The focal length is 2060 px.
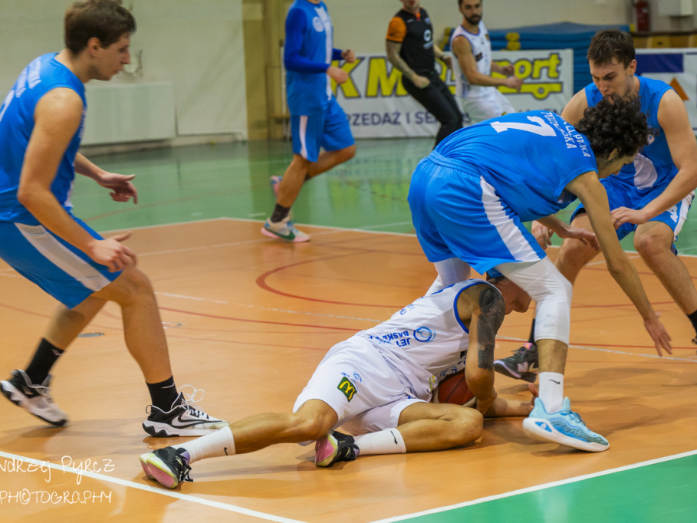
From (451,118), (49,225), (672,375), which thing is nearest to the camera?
(49,225)

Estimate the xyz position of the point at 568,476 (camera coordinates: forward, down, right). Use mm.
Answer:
(7221, 753, 770)

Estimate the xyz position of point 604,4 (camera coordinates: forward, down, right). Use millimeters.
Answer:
(42963, -5358, 5334)

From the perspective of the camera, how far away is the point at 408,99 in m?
37.0

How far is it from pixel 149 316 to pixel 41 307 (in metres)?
5.04

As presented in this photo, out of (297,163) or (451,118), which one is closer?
(297,163)

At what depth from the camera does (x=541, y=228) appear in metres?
9.74

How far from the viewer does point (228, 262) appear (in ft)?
52.3

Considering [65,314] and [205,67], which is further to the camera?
[205,67]

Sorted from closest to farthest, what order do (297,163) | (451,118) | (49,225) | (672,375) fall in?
(49,225) < (672,375) < (297,163) < (451,118)

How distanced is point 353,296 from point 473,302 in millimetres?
5269

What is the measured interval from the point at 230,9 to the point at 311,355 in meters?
28.4

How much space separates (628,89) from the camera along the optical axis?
974 centimetres

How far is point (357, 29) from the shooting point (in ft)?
129

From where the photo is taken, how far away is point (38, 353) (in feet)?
28.3

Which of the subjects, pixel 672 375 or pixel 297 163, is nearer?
pixel 672 375

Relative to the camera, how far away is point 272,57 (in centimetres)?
3915

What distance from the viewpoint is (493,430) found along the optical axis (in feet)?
27.6

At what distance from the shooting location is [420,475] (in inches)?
288

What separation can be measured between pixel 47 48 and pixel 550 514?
2891 cm

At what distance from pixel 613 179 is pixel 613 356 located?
91 centimetres

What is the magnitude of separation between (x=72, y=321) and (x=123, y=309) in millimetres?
465

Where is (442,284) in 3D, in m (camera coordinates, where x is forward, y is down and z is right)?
(8.70, 0.10, 0.39)
